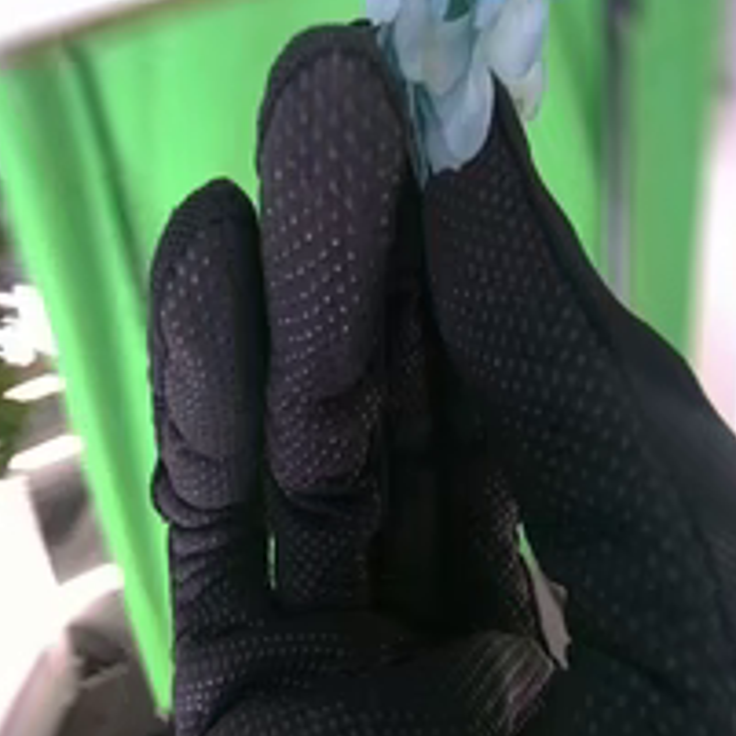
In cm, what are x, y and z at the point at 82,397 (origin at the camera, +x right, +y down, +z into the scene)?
(-78.8, 4.5, 111.0)

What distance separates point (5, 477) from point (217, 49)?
2.367 m

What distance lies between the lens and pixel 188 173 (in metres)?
1.080

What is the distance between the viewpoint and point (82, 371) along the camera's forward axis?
3.602 ft

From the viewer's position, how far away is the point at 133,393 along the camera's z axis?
3.751 feet

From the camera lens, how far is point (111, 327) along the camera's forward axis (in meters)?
1.101

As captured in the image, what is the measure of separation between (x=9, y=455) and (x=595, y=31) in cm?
313.2

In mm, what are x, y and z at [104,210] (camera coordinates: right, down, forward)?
(-692, -232, 1052)

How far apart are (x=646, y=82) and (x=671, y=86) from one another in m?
0.087

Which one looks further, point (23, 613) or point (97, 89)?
point (23, 613)

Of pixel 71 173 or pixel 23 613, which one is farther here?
pixel 23 613

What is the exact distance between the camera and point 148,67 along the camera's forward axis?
1018 millimetres

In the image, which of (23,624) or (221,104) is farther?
(23,624)

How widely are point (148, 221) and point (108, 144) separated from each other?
5.52 inches

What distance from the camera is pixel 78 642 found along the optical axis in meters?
3.421

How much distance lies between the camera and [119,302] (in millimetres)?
1096

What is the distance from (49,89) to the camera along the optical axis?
0.976 metres
